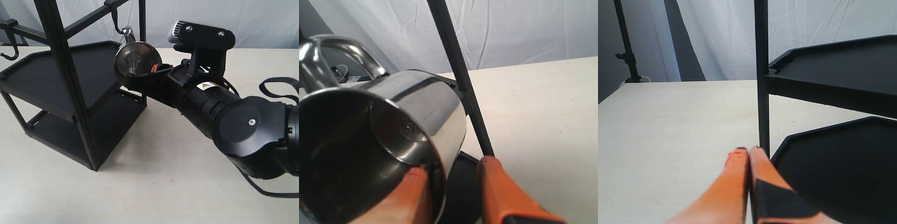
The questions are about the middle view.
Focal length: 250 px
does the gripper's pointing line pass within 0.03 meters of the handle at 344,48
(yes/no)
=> no
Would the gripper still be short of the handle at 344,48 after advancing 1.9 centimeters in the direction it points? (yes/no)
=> yes
